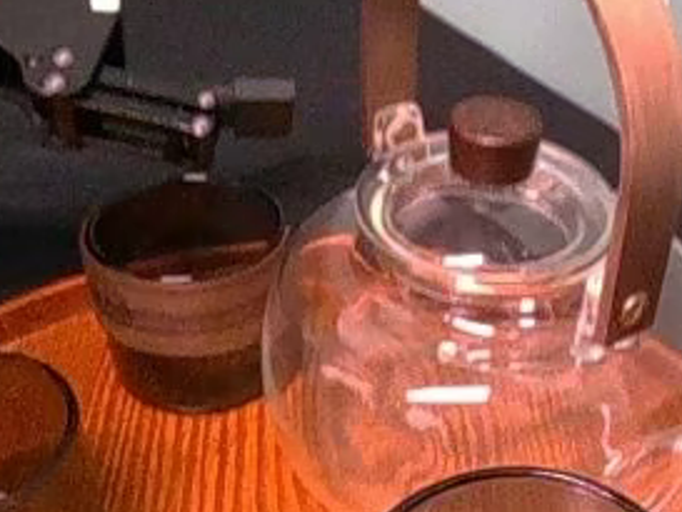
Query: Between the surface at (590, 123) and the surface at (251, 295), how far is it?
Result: Approx. 0.285 meters.
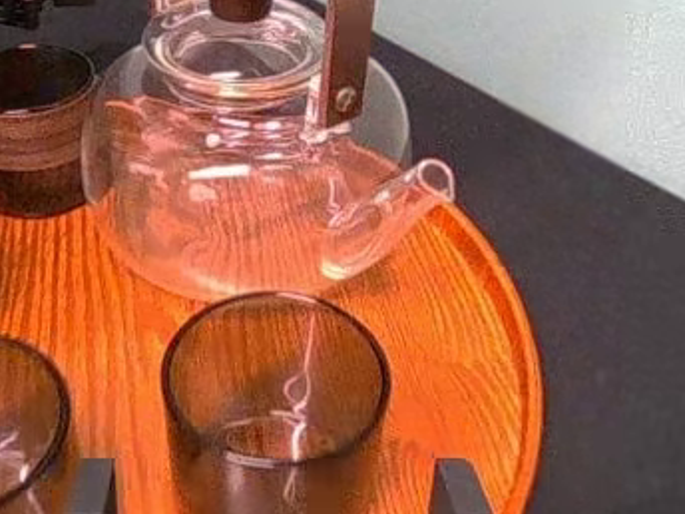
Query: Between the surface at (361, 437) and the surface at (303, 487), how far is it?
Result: Approx. 0.020 meters.
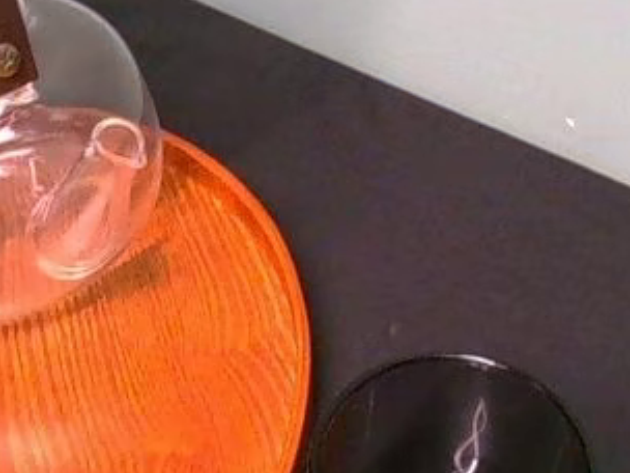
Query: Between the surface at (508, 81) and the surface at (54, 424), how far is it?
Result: Approx. 0.240 meters.
